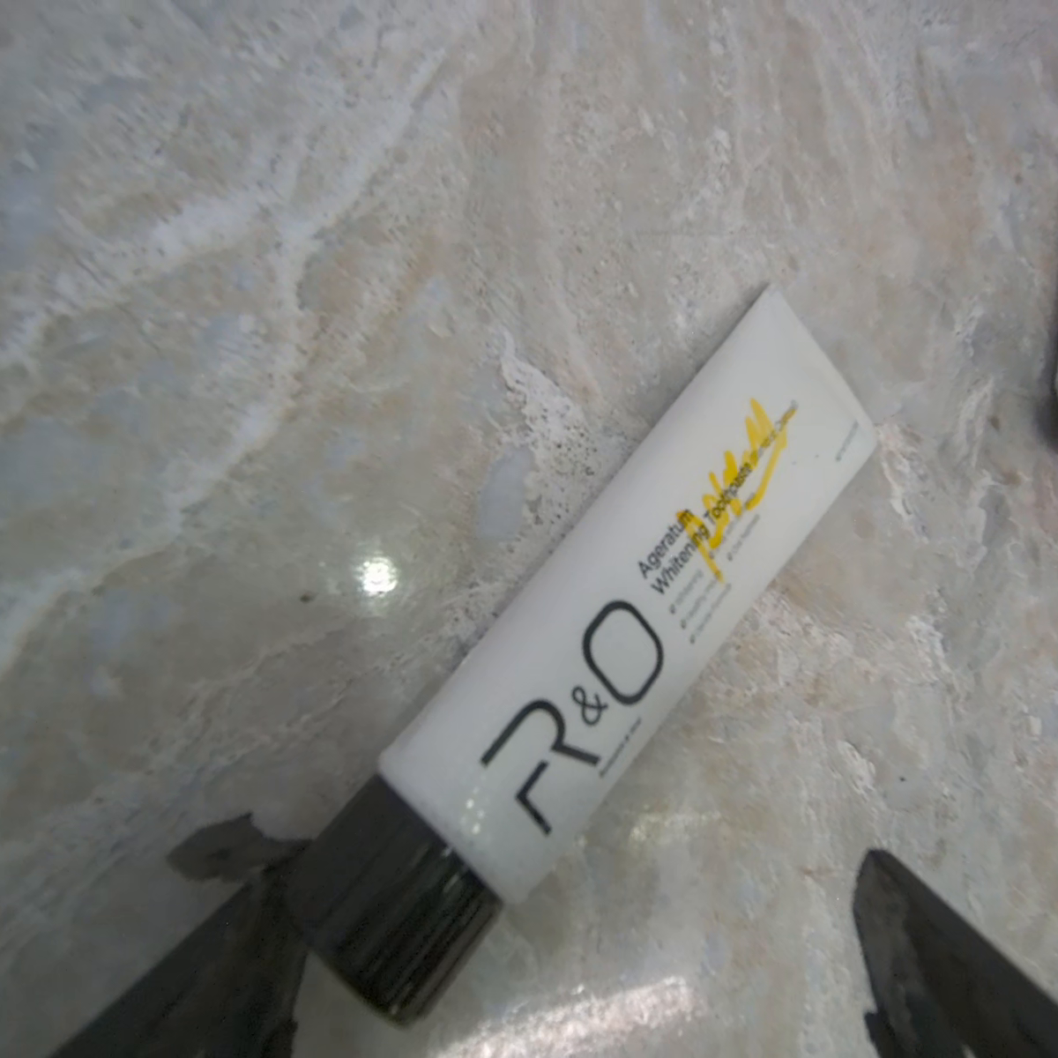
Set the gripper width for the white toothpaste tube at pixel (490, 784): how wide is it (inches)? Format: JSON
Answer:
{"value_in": 1.5}
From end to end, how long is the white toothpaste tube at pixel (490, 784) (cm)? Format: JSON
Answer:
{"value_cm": 15.9}
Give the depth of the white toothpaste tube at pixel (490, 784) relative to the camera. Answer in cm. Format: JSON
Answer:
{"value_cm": 10.5}
